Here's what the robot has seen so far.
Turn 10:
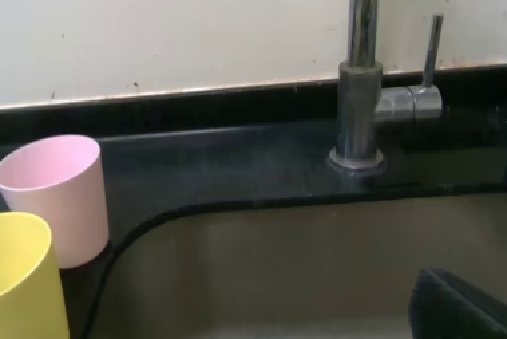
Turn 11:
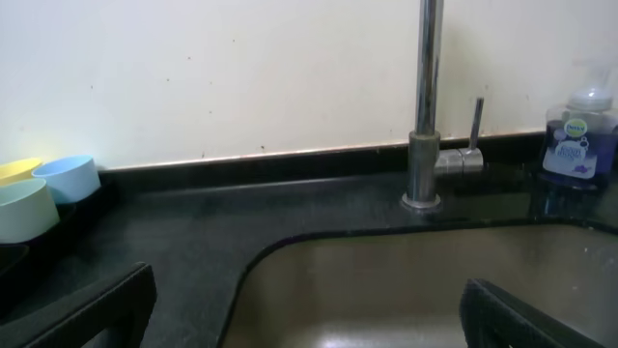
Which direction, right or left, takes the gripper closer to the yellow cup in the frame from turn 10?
left
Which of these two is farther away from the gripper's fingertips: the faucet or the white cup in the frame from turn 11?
white cup
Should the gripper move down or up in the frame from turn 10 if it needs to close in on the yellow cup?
down
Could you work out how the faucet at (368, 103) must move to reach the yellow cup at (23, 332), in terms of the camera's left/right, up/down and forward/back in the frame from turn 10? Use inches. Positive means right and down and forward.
(-9.3, 4.9, -6.5)
